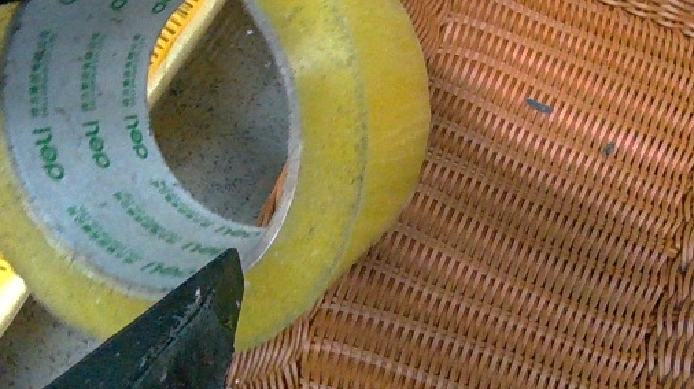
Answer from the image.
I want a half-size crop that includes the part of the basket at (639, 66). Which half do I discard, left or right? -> left
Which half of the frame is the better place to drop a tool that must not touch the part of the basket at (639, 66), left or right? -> left
